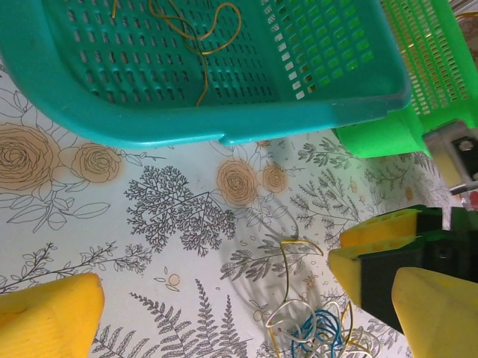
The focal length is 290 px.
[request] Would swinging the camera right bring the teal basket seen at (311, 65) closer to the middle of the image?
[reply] Yes
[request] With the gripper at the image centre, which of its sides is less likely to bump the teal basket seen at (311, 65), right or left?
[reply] Left
